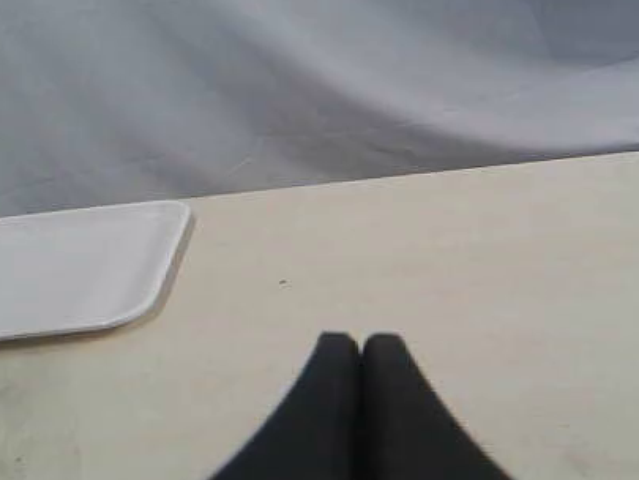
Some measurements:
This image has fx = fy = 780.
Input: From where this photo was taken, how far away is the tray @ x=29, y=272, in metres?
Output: 0.645 metres or so.
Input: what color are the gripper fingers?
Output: The gripper fingers are black.
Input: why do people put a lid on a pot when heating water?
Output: The lid traps heat, so the water boils faster.
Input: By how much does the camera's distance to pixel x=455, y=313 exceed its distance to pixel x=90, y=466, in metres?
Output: It's 0.078 metres farther away.
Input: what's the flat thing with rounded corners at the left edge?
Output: looks like a white tray
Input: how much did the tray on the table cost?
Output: can't tell from the photo
